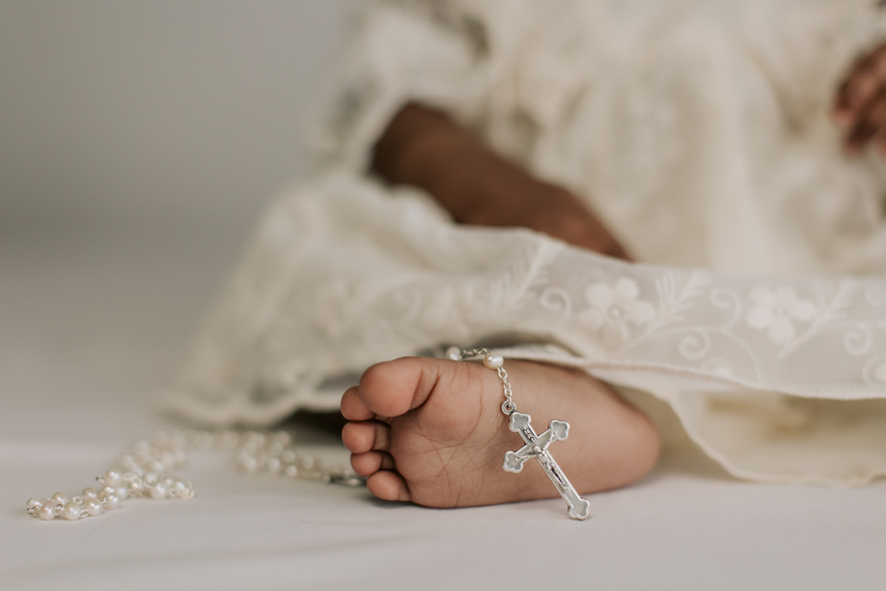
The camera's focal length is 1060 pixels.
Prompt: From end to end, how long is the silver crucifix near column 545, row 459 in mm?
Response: Roughly 36 mm at its longest.

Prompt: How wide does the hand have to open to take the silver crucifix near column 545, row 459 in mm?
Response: 20 mm

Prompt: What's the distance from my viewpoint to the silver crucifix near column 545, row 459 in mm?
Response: 299 mm from the camera.

